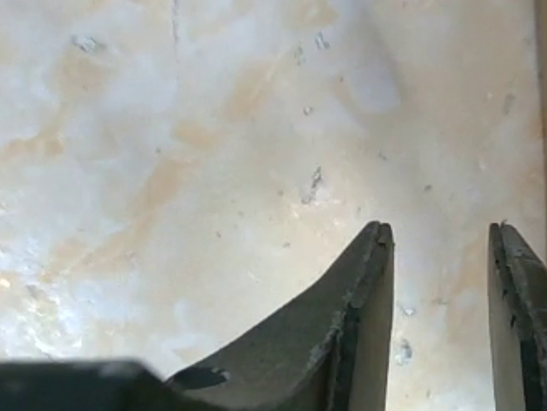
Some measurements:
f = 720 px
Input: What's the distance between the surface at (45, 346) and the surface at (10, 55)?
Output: 0.079 metres
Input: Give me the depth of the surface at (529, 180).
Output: 0.212 metres
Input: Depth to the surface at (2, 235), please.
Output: 0.204 metres
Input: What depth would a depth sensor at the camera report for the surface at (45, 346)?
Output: 0.216 metres
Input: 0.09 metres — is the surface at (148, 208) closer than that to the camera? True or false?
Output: False
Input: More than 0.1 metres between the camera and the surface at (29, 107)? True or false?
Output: True
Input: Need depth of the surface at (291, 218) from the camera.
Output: 0.210 metres
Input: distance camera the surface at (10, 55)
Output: 0.188 metres
